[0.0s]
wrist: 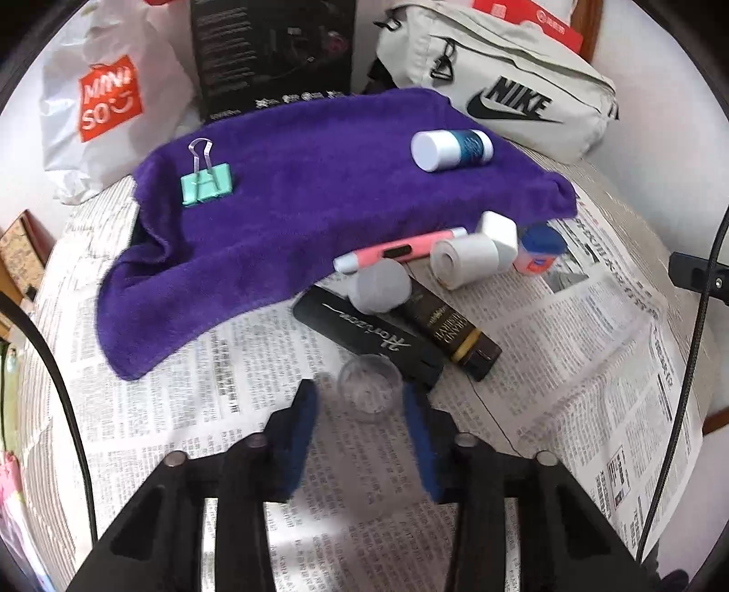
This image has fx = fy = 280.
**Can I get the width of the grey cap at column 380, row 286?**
30 millimetres

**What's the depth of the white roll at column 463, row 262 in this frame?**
139 millimetres

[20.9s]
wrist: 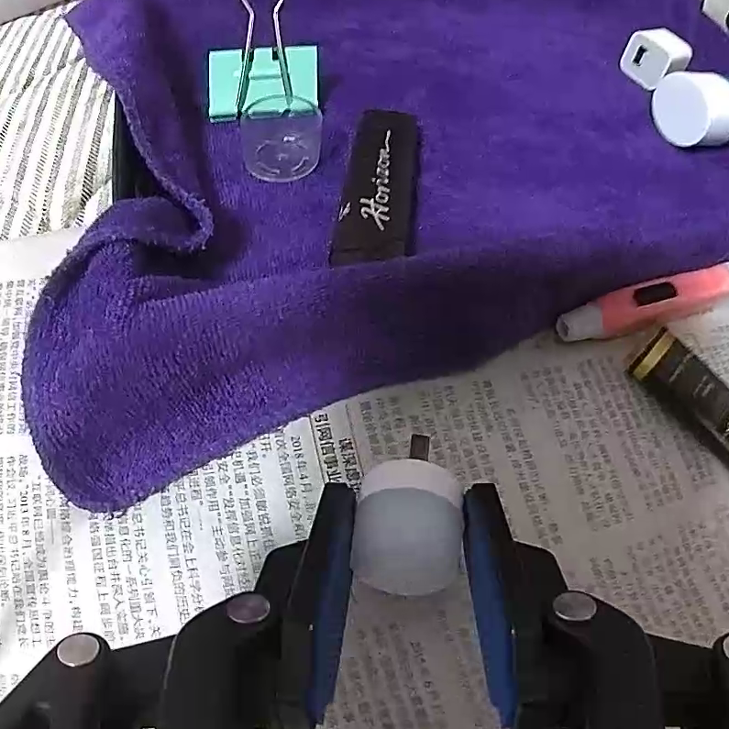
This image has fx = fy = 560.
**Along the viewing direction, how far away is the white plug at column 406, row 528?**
107 millimetres

